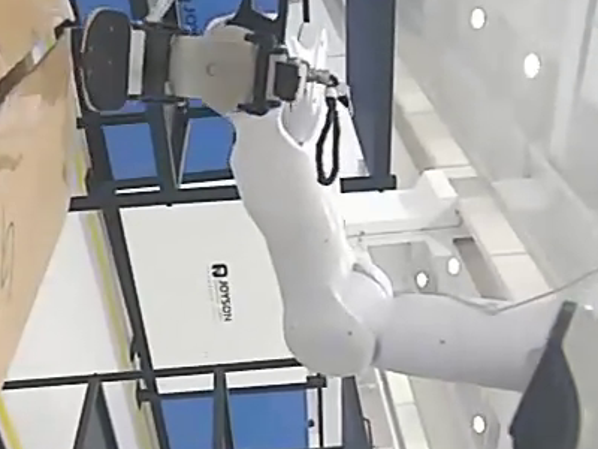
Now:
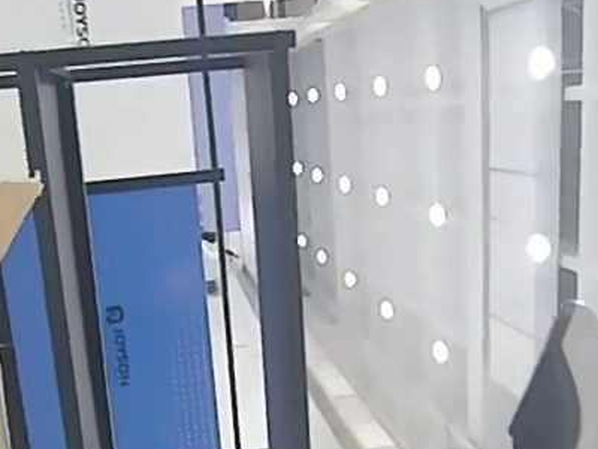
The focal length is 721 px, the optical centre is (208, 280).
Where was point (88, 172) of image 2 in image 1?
out of view
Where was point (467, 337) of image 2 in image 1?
[563, 50]
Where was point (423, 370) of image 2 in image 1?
[510, 85]
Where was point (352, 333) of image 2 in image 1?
[436, 44]
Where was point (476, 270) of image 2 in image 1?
out of view
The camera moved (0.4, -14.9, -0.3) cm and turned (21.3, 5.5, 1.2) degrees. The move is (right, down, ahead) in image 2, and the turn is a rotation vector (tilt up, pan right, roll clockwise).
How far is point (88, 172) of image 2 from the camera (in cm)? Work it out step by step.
Same point in image 1: out of view, so can't triangulate
Estimated depth ≈ 307.5 cm
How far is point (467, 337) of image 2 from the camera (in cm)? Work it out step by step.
Same point in image 1: (563, 50)
Lens distortion: too large to triangulate
Estimated depth ≈ 588.1 cm
